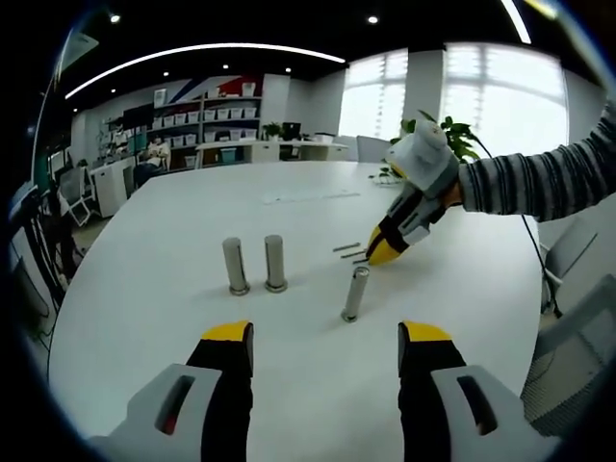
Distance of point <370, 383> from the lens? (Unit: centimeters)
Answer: 13.7 centimeters
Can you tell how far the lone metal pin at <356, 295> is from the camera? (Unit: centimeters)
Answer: 18.2 centimeters
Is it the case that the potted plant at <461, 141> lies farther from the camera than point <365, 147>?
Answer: no
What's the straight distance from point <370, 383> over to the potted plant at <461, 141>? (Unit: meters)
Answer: 0.902 meters
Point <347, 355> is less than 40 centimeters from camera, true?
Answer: yes
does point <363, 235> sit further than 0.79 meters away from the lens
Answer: no
